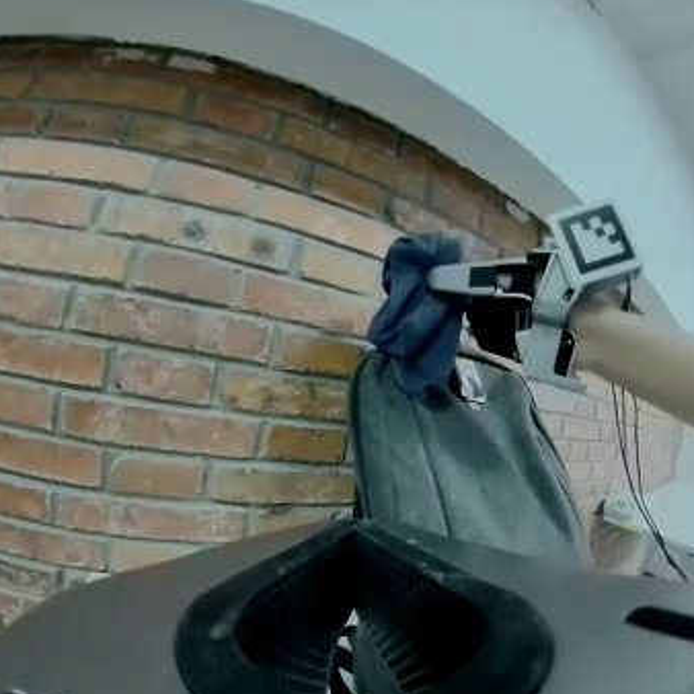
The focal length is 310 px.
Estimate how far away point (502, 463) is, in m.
0.300
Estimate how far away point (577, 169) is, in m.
0.400
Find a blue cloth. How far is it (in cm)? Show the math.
Position in the image: (415, 329)
Opposite edges: (403, 392), (433, 234)
Size in pixels = sqrt((433 - 403)**2 + (392 - 234)**2) = 161 px
Physical size ~ 16.9 cm
Distance = focal length * physical size / size in pixels = 310 * 16.9 / 161 = 32.5 cm
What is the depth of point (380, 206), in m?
0.417
